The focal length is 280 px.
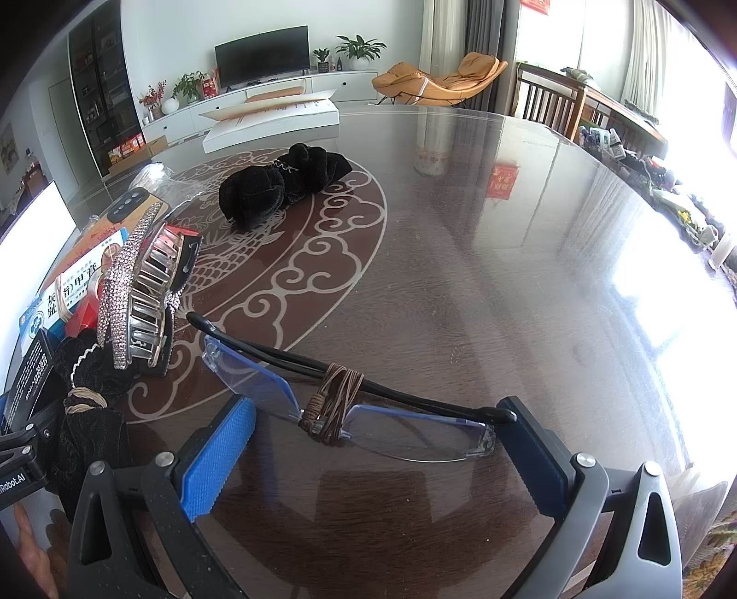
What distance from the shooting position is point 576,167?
12.49 inches

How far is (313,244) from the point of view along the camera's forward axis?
0.18 metres

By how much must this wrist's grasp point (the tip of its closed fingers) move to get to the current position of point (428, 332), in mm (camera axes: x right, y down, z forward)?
(27, -27, 10)

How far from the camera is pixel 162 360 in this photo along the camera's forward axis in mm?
126

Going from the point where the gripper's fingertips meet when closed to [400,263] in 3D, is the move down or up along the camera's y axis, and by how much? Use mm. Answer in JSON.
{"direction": "up", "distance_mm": 67}

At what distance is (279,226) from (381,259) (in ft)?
0.27

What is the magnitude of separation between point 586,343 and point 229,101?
116.42 inches

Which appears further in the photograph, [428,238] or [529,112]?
[529,112]

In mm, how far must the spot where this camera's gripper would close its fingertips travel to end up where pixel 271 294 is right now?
80

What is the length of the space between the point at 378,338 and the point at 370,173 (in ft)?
0.58

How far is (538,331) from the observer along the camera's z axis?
139mm

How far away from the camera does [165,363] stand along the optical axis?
0.12 metres

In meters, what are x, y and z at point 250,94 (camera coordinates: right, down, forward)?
(-1.109, -1.986, 1.818)

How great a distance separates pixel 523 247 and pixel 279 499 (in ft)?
0.69

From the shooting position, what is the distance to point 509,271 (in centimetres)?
16.6

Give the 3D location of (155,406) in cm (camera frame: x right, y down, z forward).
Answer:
(-11.4, 4.8, 11.1)

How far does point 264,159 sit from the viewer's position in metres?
0.28

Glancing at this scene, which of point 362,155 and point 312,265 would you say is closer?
point 312,265

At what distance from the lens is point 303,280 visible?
160mm

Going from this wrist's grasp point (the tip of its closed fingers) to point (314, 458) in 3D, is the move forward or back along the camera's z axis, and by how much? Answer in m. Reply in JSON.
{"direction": "back", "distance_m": 0.026}

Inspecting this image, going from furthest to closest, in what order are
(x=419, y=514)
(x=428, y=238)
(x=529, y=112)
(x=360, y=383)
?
(x=529, y=112) > (x=428, y=238) > (x=360, y=383) > (x=419, y=514)

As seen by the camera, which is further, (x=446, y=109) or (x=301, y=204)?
(x=446, y=109)

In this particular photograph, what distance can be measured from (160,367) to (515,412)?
0.17 metres

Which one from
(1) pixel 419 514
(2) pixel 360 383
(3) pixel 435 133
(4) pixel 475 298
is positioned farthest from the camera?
(3) pixel 435 133

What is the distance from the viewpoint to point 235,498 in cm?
9.0

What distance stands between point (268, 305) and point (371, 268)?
63 millimetres

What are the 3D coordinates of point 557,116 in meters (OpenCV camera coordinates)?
(1.294, -1.381, 1.304)
